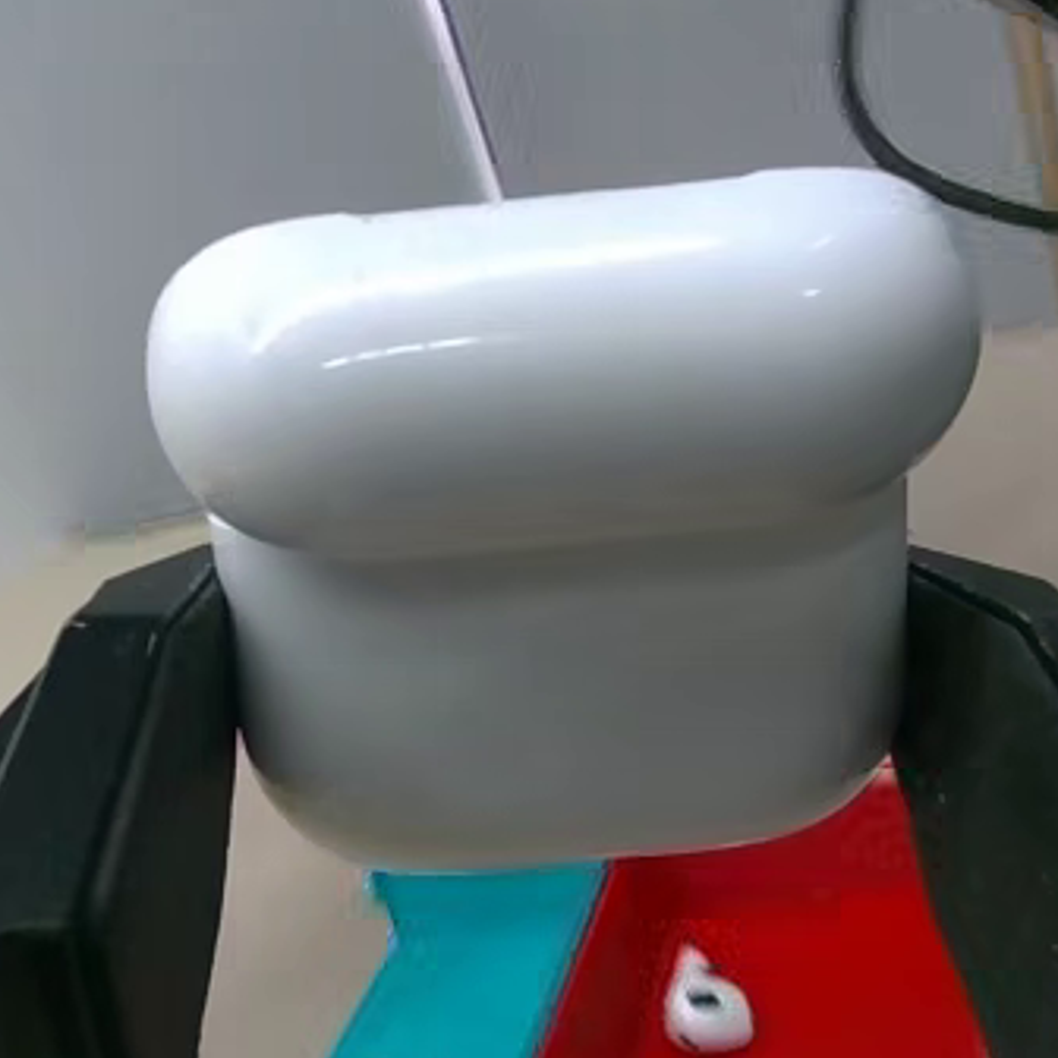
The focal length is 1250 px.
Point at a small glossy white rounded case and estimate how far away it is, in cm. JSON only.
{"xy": [546, 470], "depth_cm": 7.4}
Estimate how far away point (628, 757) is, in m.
0.088
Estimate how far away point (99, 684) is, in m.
0.074
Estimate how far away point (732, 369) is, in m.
0.071
